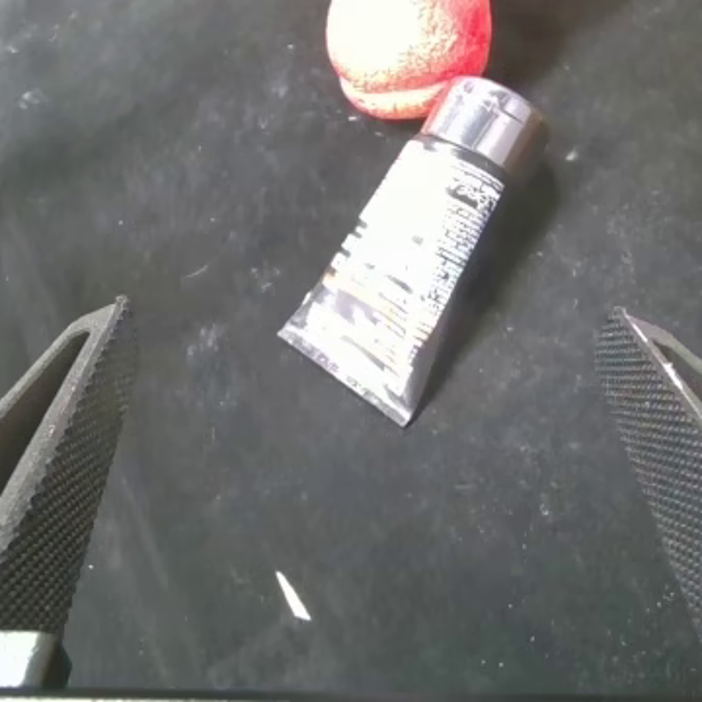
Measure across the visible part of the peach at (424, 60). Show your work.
Real size ≈ 6.8 cm
Edge pixels: (330, 60), (488, 60)
Size in the image = 488 - 330 = 158 px
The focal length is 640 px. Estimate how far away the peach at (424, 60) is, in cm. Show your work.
Distance = focal length × real size / size in the image = 640 × 6.8 / 158 = 27.5 cm
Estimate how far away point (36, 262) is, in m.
0.402
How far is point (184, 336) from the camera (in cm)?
32.1
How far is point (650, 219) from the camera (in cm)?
23.6
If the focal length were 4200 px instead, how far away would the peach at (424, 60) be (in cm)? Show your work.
Distance = focal length × real size / size in the image = 4200 × 6.8 / 158 = 180.8 cm
